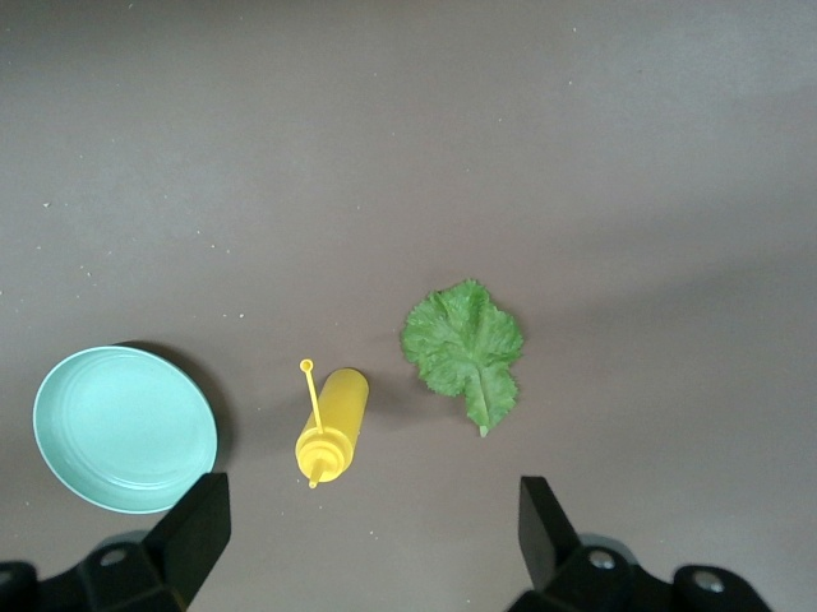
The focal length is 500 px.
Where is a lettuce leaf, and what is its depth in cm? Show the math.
Location: (464, 343)
Edge pixels: (423, 302), (515, 398)
Size in the image = √((515 − 423)² + (398 − 302)²) = 133 px
Physical size ≈ 14.4 cm
Distance from the camera = focal length × physical size ÷ size in the image = 500 × 14.4 ÷ 133 = 54.1 cm
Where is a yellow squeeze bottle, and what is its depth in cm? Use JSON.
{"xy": [324, 446], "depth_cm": 39.2}
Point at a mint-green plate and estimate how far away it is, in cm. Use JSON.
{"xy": [123, 421], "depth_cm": 54.7}
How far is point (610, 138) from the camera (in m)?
0.476
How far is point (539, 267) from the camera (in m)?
0.506
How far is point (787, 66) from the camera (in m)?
0.459
